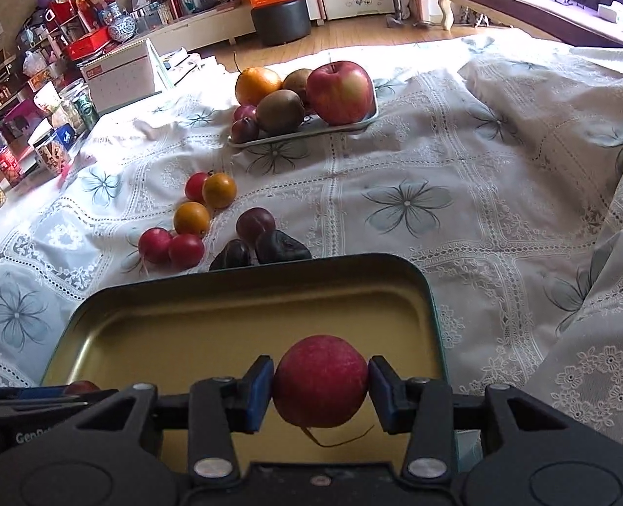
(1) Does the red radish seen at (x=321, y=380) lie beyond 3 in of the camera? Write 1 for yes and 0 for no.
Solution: 1
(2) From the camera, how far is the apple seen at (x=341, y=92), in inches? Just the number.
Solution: 14.2
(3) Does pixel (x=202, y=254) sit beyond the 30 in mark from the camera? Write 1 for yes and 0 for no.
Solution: 0
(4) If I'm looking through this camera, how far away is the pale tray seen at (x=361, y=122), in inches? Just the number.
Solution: 15.5
